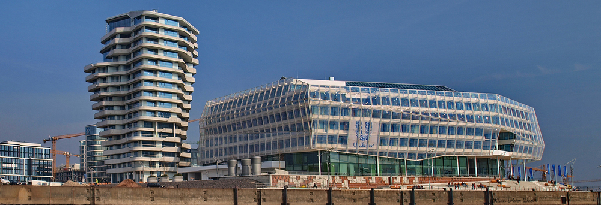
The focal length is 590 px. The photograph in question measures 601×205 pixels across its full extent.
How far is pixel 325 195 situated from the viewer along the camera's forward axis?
212 ft

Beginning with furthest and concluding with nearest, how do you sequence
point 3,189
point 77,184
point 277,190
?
1. point 77,184
2. point 277,190
3. point 3,189

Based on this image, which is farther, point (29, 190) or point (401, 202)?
point (401, 202)

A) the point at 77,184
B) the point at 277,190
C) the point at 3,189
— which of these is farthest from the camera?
the point at 77,184

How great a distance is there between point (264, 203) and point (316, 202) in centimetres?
603

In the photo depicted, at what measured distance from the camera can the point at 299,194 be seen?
63.0 m

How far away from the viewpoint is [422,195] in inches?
2763

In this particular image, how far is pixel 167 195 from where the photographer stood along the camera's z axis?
56.9m

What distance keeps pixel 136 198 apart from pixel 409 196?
1240 inches

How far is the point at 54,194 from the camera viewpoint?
53.0 meters

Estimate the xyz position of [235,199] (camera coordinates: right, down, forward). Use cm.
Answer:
(-652, 986, 5981)

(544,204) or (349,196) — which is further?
(544,204)

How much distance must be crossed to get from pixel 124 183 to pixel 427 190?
38.9 metres

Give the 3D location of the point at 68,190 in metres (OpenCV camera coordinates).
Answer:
(-21.02, 7.99, 53.75)

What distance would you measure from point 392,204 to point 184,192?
953 inches

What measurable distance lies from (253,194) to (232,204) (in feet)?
8.23

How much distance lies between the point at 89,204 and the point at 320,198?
23622 mm

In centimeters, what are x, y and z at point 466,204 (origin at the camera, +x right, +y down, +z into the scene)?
(2021, 1250, 7231)

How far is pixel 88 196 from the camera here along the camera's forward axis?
5431 centimetres

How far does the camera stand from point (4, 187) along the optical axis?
50938 millimetres

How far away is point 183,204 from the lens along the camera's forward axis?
188 feet

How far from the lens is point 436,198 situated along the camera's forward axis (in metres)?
70.6

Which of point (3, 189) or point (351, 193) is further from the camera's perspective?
point (351, 193)
